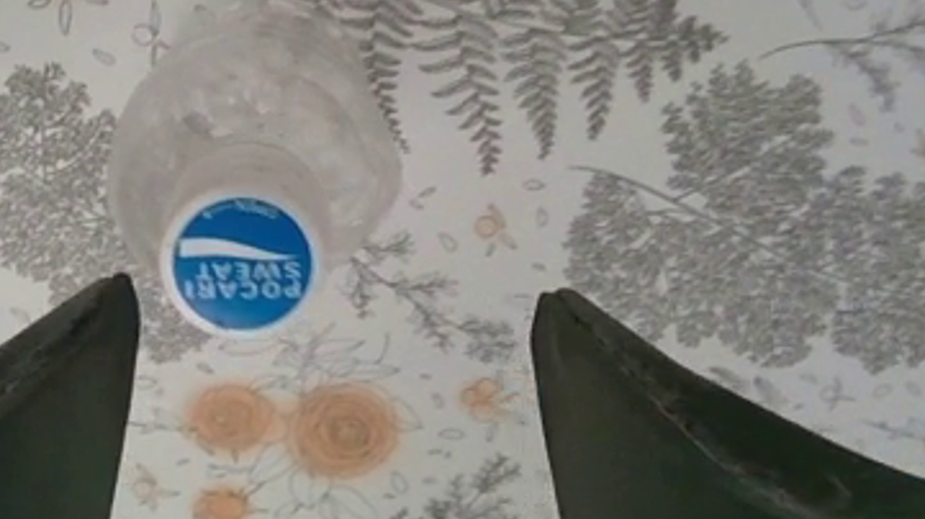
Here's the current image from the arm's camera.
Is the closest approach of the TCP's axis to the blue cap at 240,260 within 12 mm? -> No
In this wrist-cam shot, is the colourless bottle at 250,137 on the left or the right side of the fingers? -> left
